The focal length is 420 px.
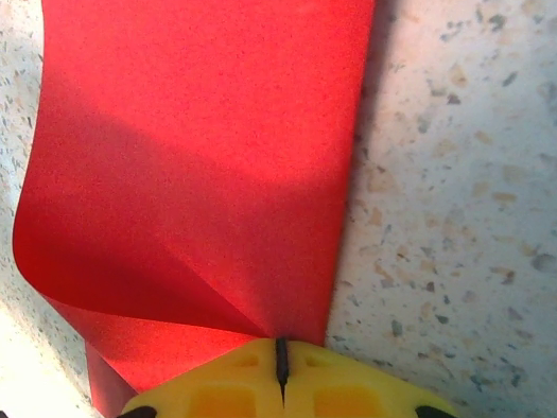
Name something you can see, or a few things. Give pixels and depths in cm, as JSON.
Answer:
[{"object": "sheet", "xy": [204, 138], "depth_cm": 8.4}]

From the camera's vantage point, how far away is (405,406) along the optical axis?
0.205ft

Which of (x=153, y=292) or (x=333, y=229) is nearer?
(x=333, y=229)

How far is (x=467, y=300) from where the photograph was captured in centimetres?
6.4

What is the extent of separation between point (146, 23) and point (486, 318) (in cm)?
8.2

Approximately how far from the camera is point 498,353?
64 millimetres

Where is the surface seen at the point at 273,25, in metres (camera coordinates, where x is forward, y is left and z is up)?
(0.067, 0.001, 0.030)

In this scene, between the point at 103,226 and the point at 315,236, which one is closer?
the point at 315,236

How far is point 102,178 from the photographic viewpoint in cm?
10.9

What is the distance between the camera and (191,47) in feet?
0.257

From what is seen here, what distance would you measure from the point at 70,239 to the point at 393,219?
9.8 cm

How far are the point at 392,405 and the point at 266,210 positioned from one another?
39mm

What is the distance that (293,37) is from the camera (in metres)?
0.066

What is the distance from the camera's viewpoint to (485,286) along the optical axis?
0.204 ft

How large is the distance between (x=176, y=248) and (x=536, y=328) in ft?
0.242

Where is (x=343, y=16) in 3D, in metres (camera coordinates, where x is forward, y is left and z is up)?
(0.060, -0.009, 0.028)

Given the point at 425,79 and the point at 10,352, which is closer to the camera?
the point at 425,79

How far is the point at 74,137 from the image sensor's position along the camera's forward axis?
0.366 feet
